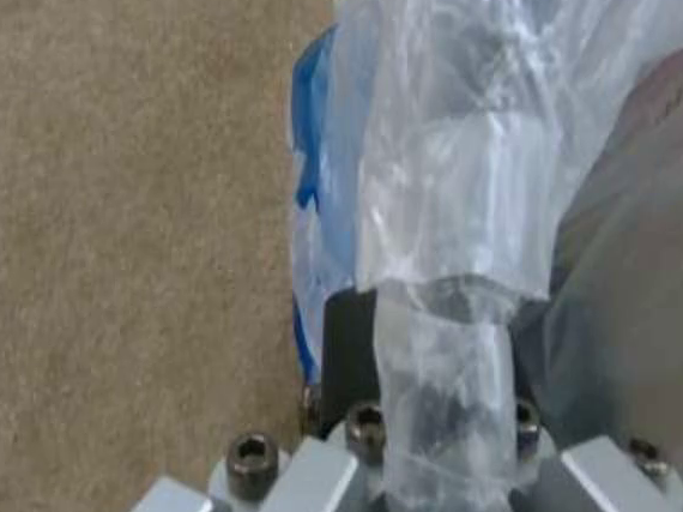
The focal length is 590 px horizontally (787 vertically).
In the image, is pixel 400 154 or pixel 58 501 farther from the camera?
pixel 58 501

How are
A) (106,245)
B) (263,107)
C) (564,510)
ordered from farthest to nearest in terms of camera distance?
(263,107) → (106,245) → (564,510)

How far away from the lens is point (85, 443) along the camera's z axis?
34.7 centimetres

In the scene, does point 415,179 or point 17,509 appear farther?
point 17,509

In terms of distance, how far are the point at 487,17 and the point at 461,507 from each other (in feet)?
0.19

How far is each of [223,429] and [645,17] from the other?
31.8cm

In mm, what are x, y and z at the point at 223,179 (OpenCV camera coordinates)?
(-83, -40, 411)

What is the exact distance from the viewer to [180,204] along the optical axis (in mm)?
399

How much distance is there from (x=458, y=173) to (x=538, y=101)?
0.054 ft

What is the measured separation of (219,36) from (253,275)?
14.3 centimetres

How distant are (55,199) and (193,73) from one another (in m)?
0.12

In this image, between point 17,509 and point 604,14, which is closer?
point 604,14

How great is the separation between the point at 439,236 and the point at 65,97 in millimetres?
379

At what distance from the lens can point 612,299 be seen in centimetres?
25.3

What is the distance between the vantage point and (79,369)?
14.08 inches

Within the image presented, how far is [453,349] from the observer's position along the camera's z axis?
0.09 meters

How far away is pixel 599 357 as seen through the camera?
263 millimetres

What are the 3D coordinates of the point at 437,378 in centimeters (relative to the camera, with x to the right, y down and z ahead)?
(1.5, 1.4, 9.0)

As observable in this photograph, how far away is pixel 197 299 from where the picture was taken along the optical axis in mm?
385

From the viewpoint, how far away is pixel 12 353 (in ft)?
1.15

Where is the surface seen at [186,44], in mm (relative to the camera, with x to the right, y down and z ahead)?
(-114, -116, 432)

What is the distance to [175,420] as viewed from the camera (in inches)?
14.26

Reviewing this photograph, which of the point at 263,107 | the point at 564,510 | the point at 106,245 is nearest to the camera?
the point at 564,510
